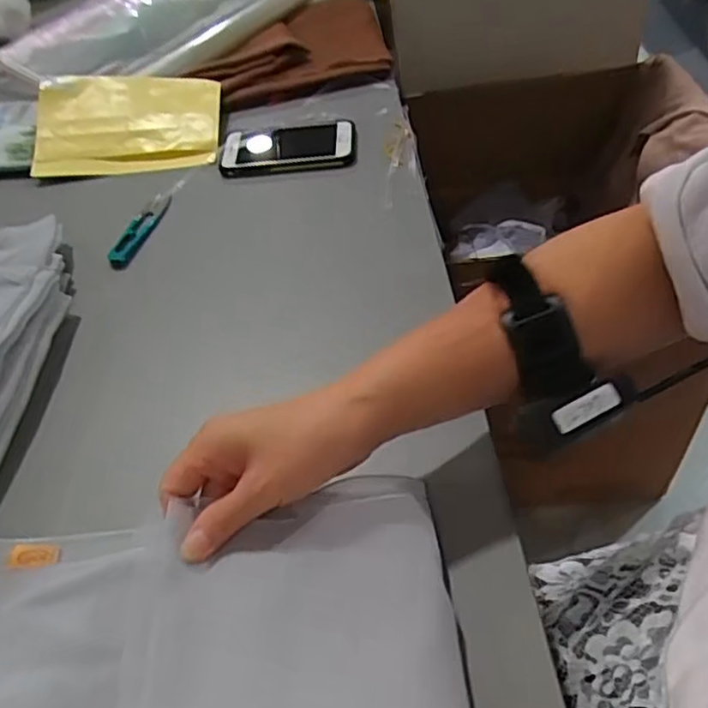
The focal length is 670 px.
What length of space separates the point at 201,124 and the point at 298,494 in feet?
1.584

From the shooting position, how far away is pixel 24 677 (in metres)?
0.388

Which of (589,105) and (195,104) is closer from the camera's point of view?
(195,104)

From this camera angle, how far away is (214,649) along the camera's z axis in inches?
13.99

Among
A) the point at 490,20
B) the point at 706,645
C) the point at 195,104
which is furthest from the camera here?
the point at 490,20

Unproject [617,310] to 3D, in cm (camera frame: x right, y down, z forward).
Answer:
(15.2, -2.5, 38.4)

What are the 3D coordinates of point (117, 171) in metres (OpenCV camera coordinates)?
(-0.246, -0.189, 0.693)

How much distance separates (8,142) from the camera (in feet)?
2.350

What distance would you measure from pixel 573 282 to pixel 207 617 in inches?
10.89

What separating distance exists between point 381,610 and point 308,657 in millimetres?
45

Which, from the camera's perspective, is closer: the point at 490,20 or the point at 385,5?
the point at 385,5

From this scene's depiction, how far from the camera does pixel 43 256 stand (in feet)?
1.875

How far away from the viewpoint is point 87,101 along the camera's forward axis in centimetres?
71.1

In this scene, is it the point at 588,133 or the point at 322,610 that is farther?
the point at 588,133

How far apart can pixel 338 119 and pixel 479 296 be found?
15.32 inches

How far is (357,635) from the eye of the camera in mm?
356

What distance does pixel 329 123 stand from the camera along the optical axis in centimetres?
71.4

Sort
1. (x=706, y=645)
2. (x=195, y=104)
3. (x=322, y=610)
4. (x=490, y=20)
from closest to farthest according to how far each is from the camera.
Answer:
1. (x=706, y=645)
2. (x=322, y=610)
3. (x=195, y=104)
4. (x=490, y=20)

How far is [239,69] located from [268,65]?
0.108 feet

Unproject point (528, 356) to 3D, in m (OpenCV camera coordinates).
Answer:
(0.100, 0.001, 0.383)

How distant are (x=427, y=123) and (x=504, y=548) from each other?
718 mm

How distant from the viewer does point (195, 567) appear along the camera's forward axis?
1.223 ft

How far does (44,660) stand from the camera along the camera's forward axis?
0.393 m
